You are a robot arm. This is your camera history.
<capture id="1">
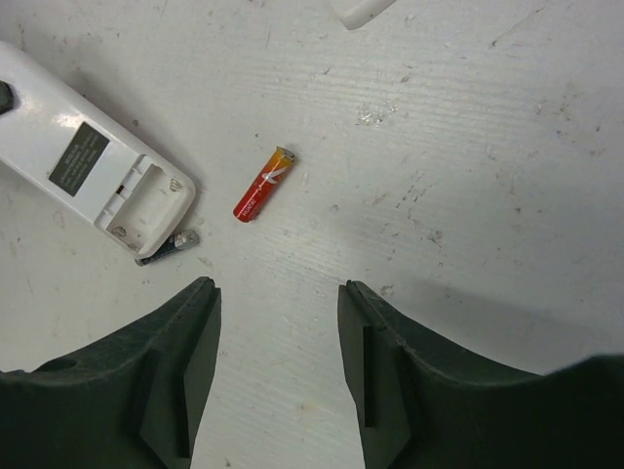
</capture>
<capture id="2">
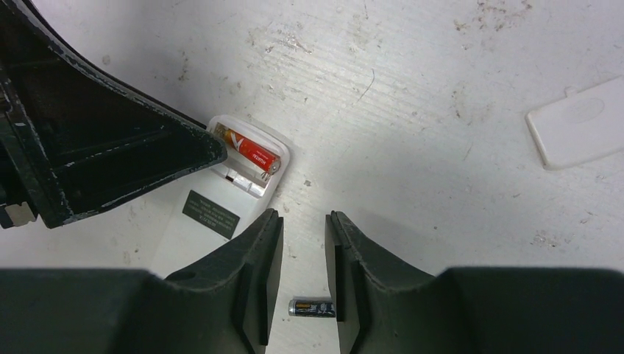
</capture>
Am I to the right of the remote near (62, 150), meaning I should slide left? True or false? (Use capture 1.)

true

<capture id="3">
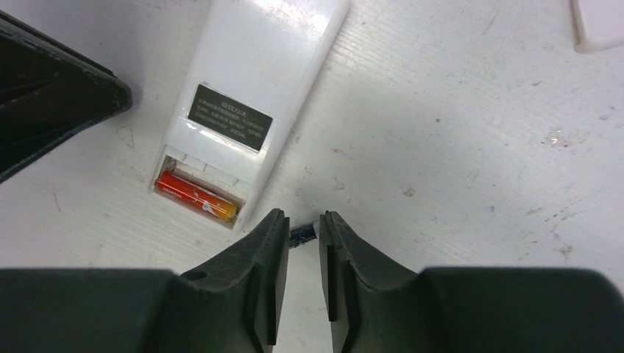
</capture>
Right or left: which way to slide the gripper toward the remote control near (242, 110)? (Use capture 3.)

left

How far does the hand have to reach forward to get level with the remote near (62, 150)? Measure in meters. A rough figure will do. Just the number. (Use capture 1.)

0.10

